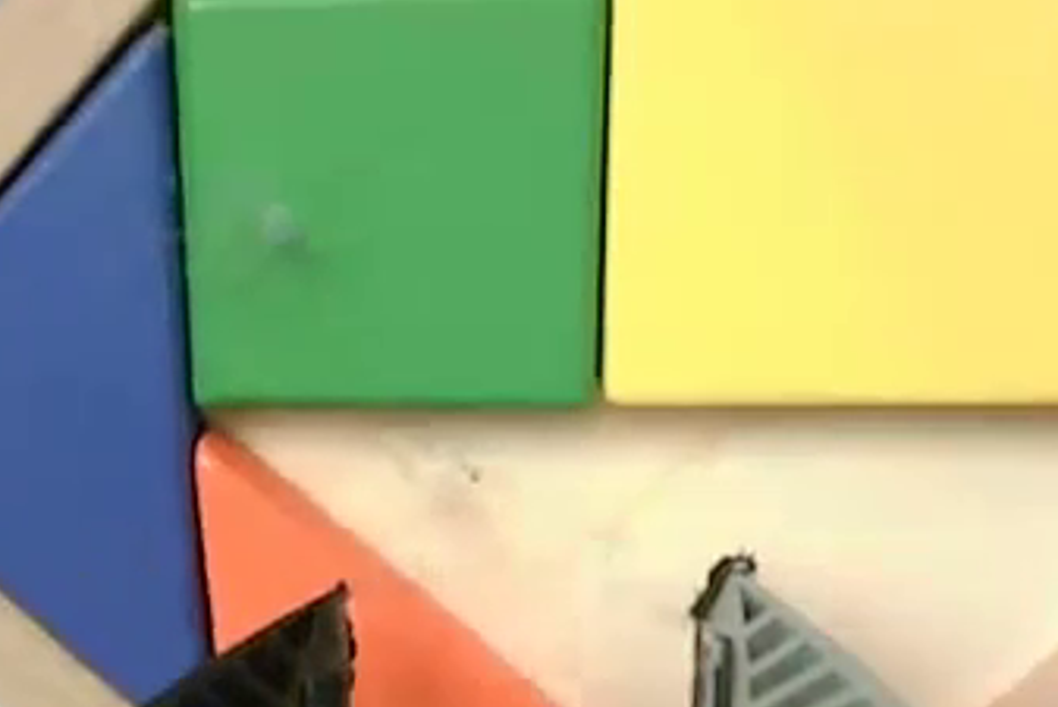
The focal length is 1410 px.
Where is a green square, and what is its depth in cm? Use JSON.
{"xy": [394, 186], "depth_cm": 11.7}
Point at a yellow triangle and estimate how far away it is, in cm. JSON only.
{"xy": [902, 114], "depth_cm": 11.5}
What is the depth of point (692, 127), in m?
0.115
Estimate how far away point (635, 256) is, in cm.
11.9
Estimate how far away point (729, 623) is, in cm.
11.5
